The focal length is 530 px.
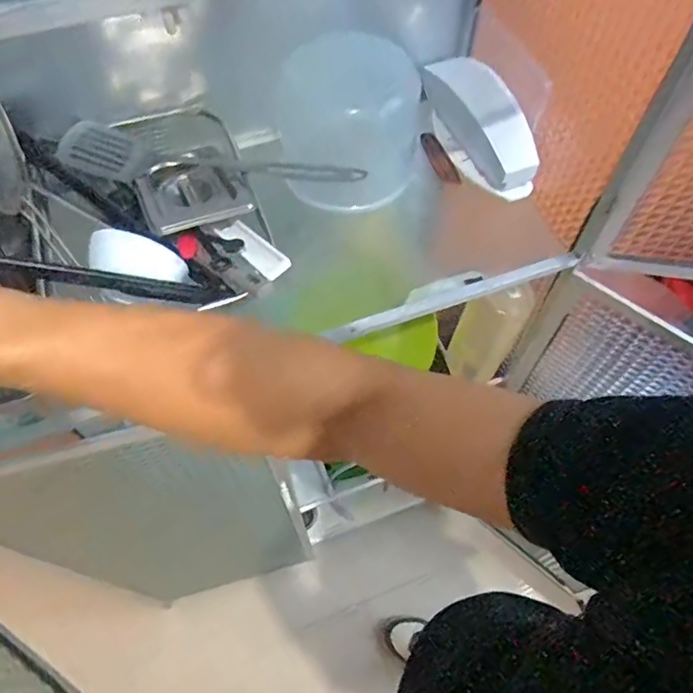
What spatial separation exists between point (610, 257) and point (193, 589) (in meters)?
1.149

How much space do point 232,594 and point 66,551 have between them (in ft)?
1.258

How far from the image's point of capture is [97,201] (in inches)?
22.62

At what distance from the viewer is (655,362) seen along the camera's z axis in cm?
60.2

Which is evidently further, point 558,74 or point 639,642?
point 558,74

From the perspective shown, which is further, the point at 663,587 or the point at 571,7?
the point at 571,7

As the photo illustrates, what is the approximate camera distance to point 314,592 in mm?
1266

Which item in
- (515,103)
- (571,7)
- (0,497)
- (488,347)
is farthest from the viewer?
(0,497)

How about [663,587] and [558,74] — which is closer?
[663,587]

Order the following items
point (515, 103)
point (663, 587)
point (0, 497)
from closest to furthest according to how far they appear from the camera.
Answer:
point (663, 587)
point (515, 103)
point (0, 497)

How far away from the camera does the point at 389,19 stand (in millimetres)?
643

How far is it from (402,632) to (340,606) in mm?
156

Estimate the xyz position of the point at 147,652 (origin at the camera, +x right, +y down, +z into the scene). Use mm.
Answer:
(-444, 683, 1177)

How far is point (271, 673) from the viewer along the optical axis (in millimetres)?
1208

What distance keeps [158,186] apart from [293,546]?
0.970m

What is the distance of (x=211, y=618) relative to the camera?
1229 mm

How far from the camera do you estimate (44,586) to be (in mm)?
1118

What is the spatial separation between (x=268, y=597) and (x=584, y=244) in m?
1.083

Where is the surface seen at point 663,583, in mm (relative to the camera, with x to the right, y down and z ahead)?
(168, 126, 281)

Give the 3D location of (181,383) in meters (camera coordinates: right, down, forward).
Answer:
(-0.090, 0.020, 0.289)

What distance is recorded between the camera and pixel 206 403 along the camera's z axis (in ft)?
0.962

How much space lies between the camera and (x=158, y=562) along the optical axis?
1.231 meters
